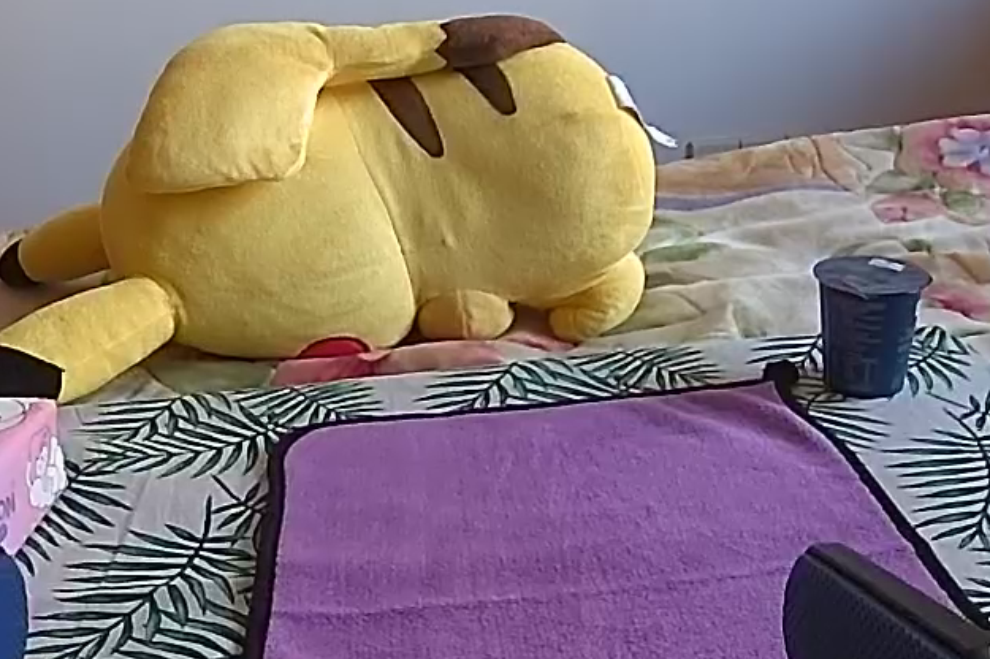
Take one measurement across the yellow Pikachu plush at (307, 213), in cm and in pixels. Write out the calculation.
Physical span ≈ 21.7 cm
Endpoints: (285, 22), (322, 340)
Span in pixels = √((322 - 285)² + (340 - 22)²) = 320 px
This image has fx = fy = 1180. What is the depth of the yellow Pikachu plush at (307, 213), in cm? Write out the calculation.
Depth = focal length × physical span / span in pixels = 1180 × 21.7 / 320 = 80.0 cm
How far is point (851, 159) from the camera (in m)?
1.089
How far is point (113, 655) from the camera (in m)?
0.445
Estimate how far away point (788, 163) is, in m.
1.088
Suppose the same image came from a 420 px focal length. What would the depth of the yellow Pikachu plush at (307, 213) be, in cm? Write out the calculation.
Depth = focal length × physical span / span in pixels = 420 × 21.7 / 320 = 28.5 cm
